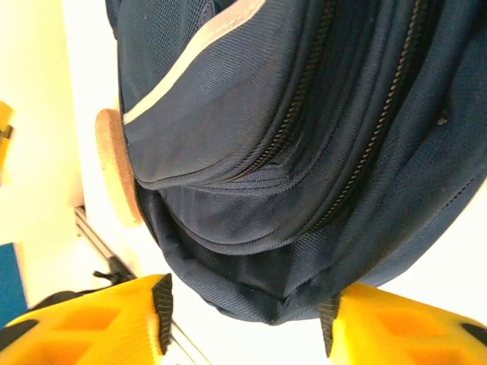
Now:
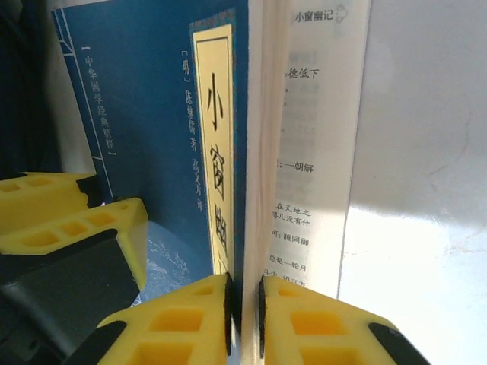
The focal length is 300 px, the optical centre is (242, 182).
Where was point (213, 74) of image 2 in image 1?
out of view
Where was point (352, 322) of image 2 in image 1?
on the gripper
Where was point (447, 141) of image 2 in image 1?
out of view
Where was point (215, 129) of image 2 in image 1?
out of view
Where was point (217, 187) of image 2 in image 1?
out of view
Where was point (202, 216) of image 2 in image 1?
out of view
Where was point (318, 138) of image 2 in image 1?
out of view
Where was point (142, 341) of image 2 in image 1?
on the gripper
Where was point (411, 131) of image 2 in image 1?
out of view
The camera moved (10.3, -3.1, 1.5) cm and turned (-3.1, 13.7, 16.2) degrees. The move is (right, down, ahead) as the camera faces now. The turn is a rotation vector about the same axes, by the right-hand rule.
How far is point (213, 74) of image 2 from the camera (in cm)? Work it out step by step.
Match in image 1: out of view, so can't triangulate
Depth ≈ 8.5 cm
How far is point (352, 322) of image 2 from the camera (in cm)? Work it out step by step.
Match in image 1: it moves with the camera, so can't triangulate
Depth ≈ 6.4 cm
